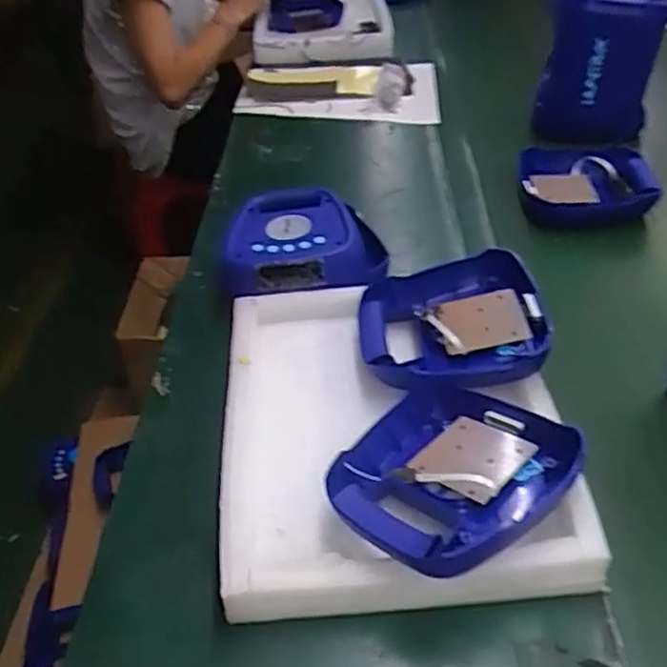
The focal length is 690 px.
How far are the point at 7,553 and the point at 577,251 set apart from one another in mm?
1280

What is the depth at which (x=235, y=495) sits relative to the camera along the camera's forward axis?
565mm

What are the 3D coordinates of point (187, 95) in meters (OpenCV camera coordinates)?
(-0.321, -0.521, 1.510)

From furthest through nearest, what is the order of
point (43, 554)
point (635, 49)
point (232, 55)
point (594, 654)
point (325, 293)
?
point (232, 55) > point (43, 554) > point (635, 49) > point (325, 293) > point (594, 654)

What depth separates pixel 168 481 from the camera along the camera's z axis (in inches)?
24.06

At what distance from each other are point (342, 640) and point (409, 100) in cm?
103.9

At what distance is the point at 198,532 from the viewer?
562mm

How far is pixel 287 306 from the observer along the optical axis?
0.74 m

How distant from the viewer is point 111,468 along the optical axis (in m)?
1.40

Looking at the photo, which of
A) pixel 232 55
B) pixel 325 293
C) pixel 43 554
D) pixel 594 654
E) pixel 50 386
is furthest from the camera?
pixel 50 386

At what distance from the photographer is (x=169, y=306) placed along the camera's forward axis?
1.62m

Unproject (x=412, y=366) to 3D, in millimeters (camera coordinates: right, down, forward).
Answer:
(73, 30, 637)

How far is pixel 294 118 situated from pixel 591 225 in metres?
0.54

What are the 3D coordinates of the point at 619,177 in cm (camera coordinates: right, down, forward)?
(40.4, -22.0, 97.2)

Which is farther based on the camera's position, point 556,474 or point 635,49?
point 635,49

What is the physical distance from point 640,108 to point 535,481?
31.54 inches

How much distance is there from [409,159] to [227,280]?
1.370ft

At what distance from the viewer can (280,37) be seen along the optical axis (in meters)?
1.46

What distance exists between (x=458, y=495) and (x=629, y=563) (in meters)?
0.40

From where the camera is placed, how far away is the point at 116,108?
1.53 metres

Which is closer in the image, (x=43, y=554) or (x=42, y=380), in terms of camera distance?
(x=43, y=554)

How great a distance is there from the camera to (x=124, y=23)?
1.38 metres

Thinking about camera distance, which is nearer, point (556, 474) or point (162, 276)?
point (556, 474)
